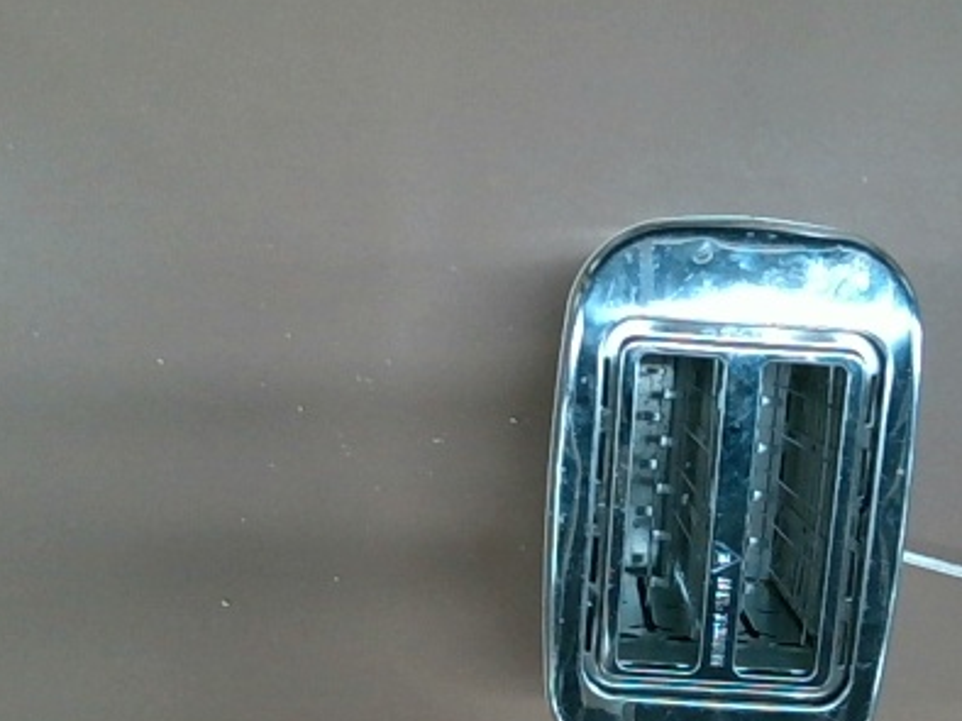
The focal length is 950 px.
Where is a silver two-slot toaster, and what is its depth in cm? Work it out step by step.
Location: (741, 516)
Opposite edges: (547, 486), (904, 518)
Apparent size = sqrt((904 - 547)**2 + (518 - 486)**2) = 358 px
True size ~ 15.8 cm
Depth = focal length * true size / apparent size = 950 * 15.8 / 358 = 41.9 cm
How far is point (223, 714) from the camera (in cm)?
61.5
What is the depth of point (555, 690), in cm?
42.7
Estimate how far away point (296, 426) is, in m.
0.582
